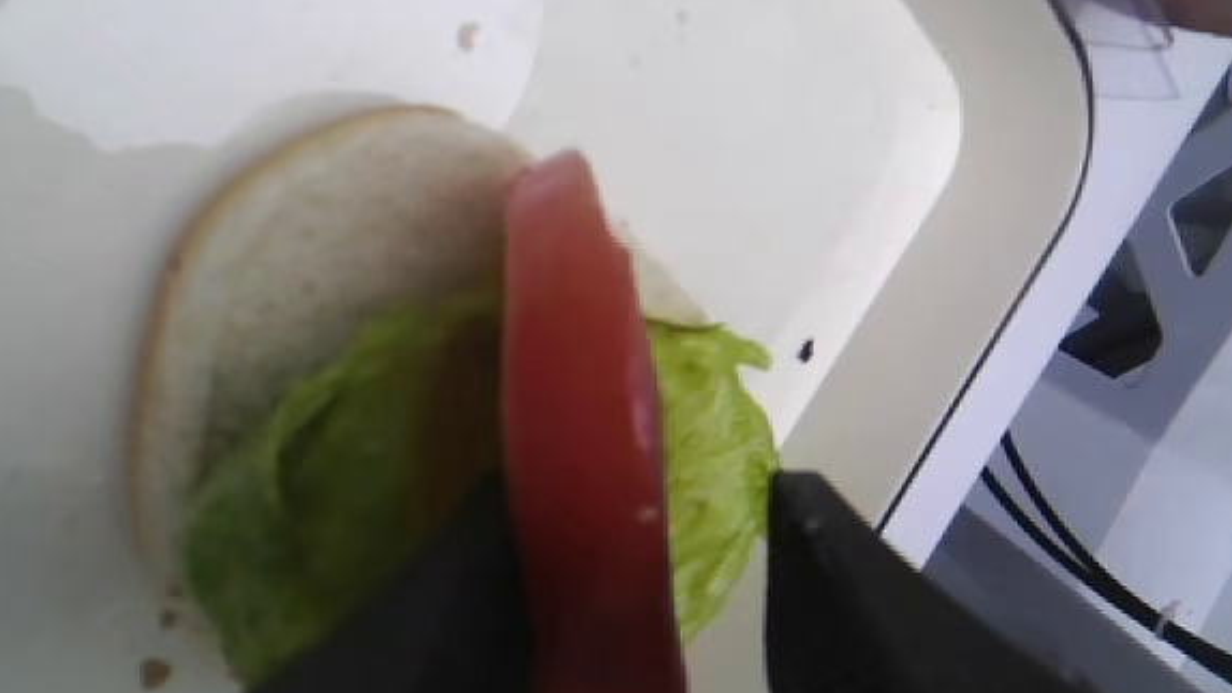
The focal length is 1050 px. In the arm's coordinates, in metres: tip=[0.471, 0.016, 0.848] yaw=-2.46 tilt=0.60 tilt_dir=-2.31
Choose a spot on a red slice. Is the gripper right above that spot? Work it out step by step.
Red slice: at (582, 400)
Spot straight below the gripper: (444, 396)
Error right in the picture ≈ -0.017 m (measured parallel to the ground, though from here the point appears right of the landing spot)
Error up in the picture ≈ 0.025 m
Picture right, in the arm's axes = (cos(yaw), sin(yaw)) = (cos(-2.46), sin(-2.46)) = (-0.777, -0.630)
Picture up, in the arm's axes = (-sin(yaw), cos(yaw)) = (0.630, -0.777)
Move = error right · picture right + error up · picture up = -0.017 · (-0.777, -0.630) + 0.025 · (0.630, -0.777) = (0.029, -0.009) m
New position = tip + move = (0.471, 0.016) + (0.029, -0.009) = (0.500, 0.007) m
Length of the move = √(0.029² + (-0.009)²) = 0.030 m
Lined up (within 0.02 m)? 0.030 ≥ 0.02, so no
